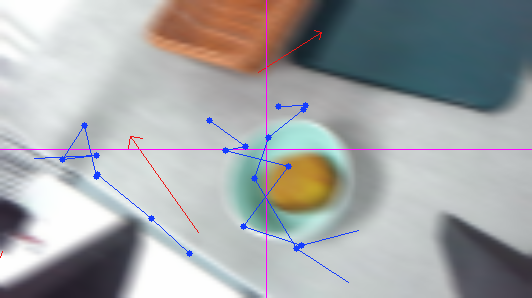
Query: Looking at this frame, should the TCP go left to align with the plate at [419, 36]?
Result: no
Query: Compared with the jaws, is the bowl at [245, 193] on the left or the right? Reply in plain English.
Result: The bowl at [245, 193]? left.
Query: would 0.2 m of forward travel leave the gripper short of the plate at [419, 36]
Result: yes
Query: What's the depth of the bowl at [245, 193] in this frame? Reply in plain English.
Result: Its depth is about 0.404 m.
